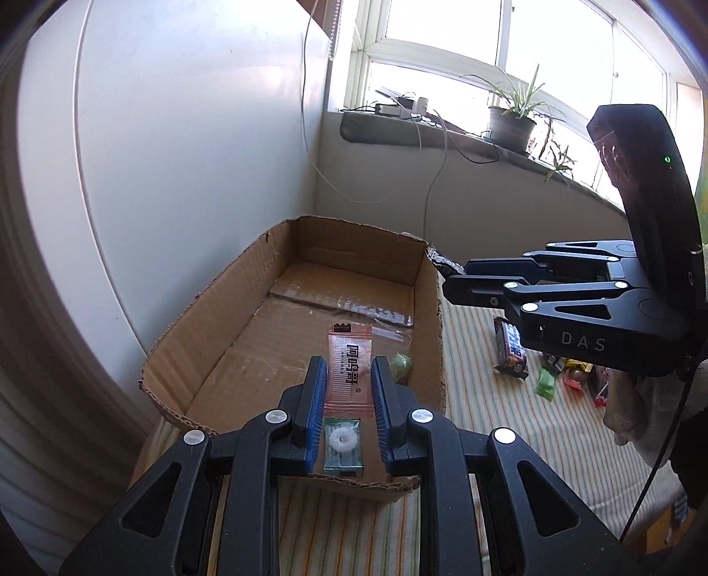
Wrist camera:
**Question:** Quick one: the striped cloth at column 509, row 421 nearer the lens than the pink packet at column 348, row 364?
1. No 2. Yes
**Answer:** 1.

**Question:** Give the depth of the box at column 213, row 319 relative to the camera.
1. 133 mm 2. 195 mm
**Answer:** 2.

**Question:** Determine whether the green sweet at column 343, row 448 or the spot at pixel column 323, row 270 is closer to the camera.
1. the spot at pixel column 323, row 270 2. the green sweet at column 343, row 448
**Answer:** 2.

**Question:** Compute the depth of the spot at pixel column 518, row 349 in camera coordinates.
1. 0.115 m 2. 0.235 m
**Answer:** 2.

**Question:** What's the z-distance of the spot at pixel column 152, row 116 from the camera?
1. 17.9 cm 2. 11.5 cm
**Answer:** 2.

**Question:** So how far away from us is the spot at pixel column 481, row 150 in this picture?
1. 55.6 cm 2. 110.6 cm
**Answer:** 1.

